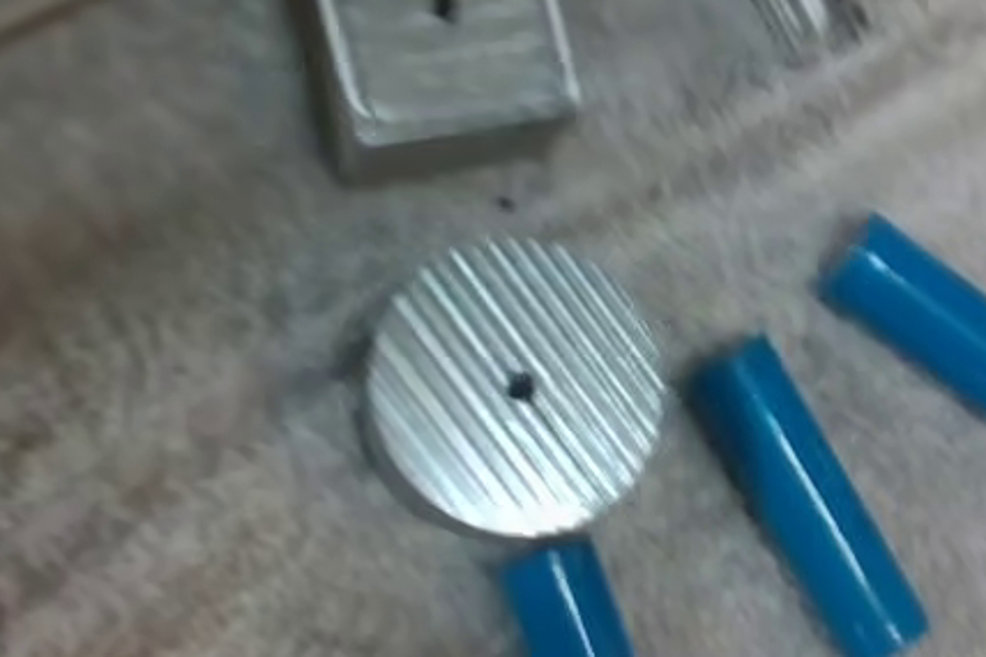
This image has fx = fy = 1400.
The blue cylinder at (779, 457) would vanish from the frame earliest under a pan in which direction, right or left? Left
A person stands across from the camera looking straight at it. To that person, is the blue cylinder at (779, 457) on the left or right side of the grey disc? Left
